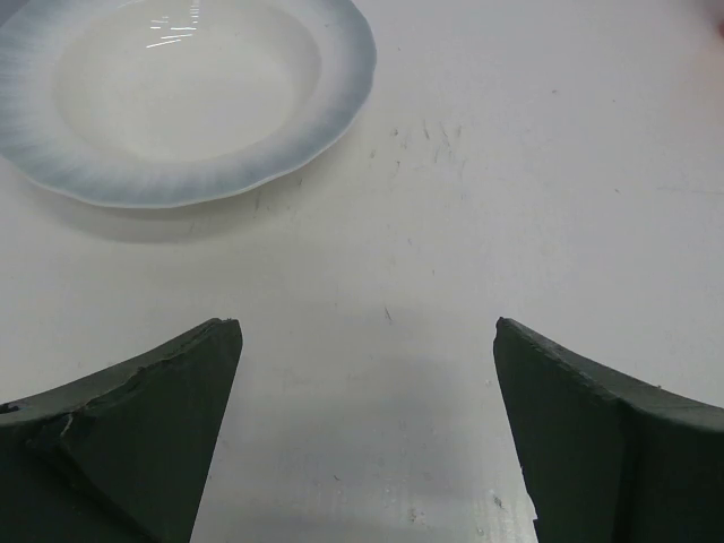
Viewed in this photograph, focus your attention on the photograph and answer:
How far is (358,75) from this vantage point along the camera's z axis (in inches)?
9.49

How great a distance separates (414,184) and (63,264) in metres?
0.188

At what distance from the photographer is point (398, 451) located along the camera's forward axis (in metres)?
0.184

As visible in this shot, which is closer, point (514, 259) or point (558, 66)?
point (514, 259)

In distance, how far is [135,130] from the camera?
0.831 ft

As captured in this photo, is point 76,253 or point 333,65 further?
point 333,65

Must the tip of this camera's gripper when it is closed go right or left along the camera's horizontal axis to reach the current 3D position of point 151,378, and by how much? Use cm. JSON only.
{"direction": "left", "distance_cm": 4.5}

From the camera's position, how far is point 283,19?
0.280 m

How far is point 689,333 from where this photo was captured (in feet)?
0.703

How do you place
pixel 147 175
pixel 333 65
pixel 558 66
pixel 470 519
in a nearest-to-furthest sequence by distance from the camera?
pixel 470 519 < pixel 147 175 < pixel 333 65 < pixel 558 66

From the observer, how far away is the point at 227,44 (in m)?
0.287

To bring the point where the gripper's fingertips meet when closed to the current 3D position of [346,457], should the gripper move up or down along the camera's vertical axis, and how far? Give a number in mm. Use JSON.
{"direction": "down", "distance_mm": 57}

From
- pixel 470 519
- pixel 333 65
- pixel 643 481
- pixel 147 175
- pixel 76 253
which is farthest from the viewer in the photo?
pixel 333 65

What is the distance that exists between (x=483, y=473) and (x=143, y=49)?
0.308 m

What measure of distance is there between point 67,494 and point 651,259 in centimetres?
26.3

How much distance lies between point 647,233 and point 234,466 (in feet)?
0.790

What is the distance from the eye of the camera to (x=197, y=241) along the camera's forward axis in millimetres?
229

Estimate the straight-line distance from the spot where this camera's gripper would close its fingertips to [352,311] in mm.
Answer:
64

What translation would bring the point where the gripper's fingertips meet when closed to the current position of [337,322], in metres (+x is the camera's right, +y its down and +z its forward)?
(-0.012, 0.004, 0.061)

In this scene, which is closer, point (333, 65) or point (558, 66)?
point (333, 65)

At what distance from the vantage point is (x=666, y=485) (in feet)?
0.206

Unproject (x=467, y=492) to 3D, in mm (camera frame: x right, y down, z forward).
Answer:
(42, 87, 177)

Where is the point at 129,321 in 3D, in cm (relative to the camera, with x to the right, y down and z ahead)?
(-10.9, 2.1, 20.7)

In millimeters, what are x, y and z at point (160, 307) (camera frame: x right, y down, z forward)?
(-97, 15, 211)

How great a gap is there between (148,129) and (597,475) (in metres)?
0.270

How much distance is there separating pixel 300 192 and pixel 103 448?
18.7cm

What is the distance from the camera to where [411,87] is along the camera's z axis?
292mm
